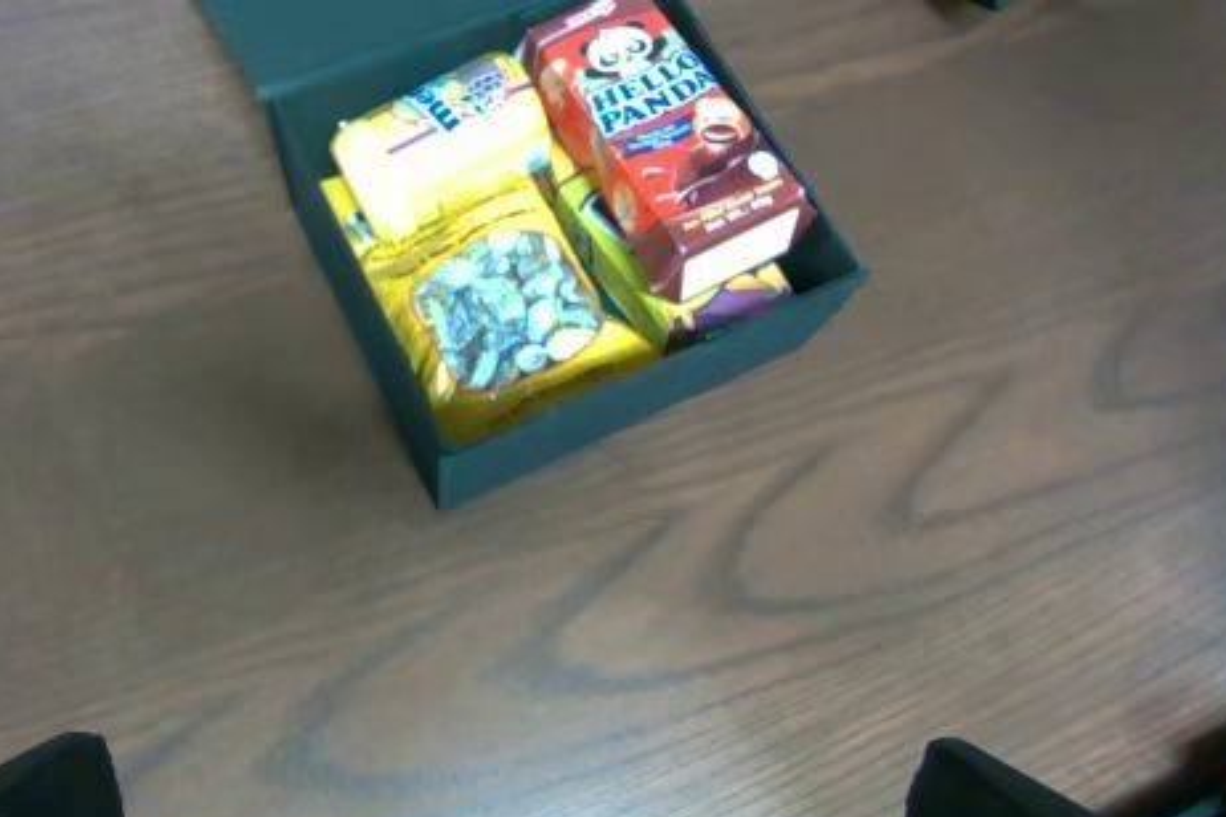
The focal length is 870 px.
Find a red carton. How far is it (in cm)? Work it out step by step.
Pixel: (707, 200)
Endpoints: (597, 179), (728, 98)
Size in pixels = √((728 - 597)² + (179 - 98)²) = 154 px
Actual size ≈ 6.3 cm
Distance from the camera = focal length · actual size / size in pixels = 870 · 6.3 / 154 = 35.6 cm
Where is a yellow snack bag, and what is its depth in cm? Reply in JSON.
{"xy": [513, 343], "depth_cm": 39.0}
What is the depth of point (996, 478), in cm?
42.6
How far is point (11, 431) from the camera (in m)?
0.399
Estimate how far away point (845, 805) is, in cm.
37.8
